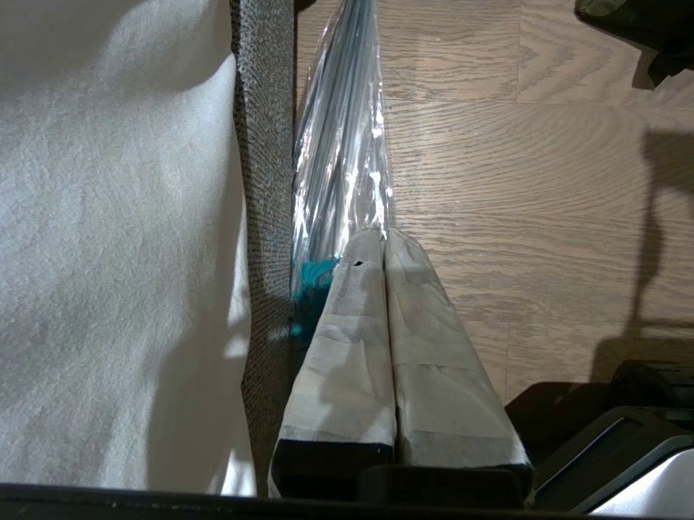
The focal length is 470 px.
- Give the depth of the surface at (311,186) relative to the camera. I need it in millimetres.
- 520 mm
- Estimate the real-world distance between the surface at (567,202) and the surface at (238,109). I need it in millimetres.
- 447 mm
- Has the surface at (692,27) got more than 1000 mm of space between it and the camera? True or false?
- false
- Which one's nearer, the surface at (82,326) or the surface at (238,109)?
- the surface at (82,326)
